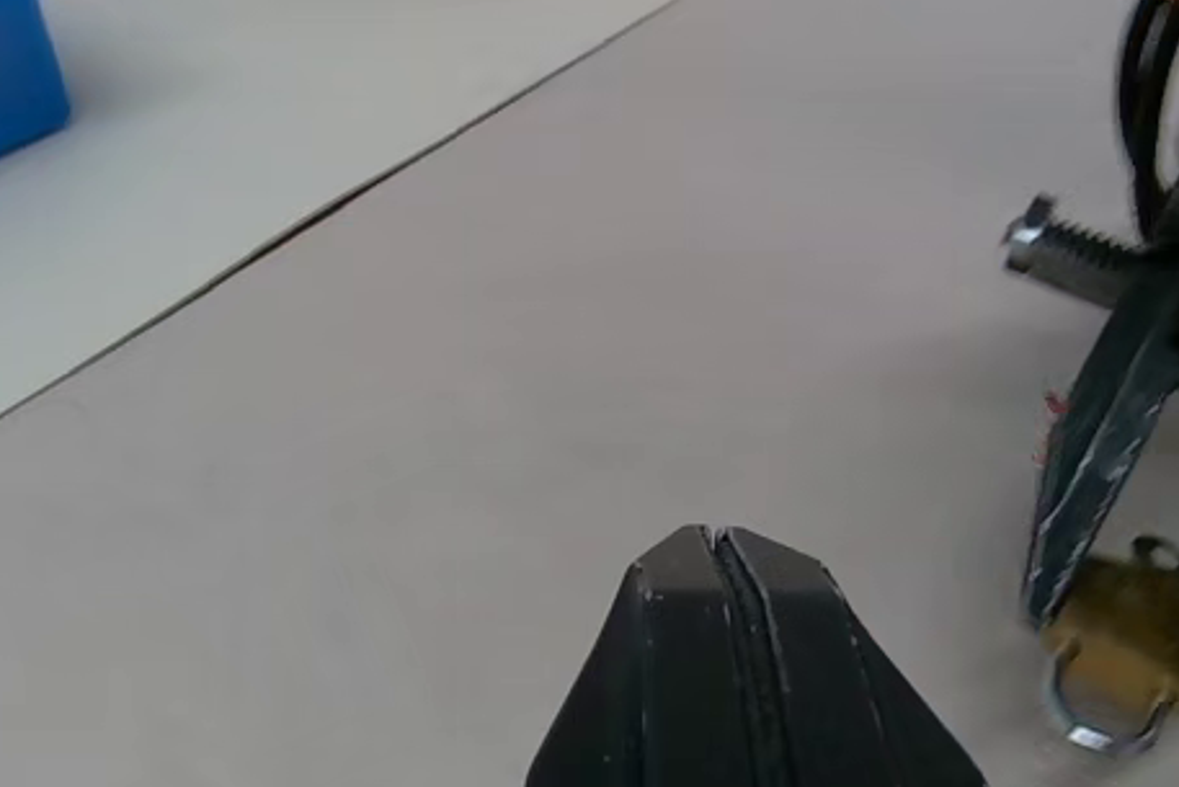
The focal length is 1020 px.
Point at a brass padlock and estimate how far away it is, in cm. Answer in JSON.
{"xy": [1123, 638], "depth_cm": 15.9}
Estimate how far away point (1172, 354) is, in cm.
16.0
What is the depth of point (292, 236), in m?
0.285
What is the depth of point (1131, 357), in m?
0.159
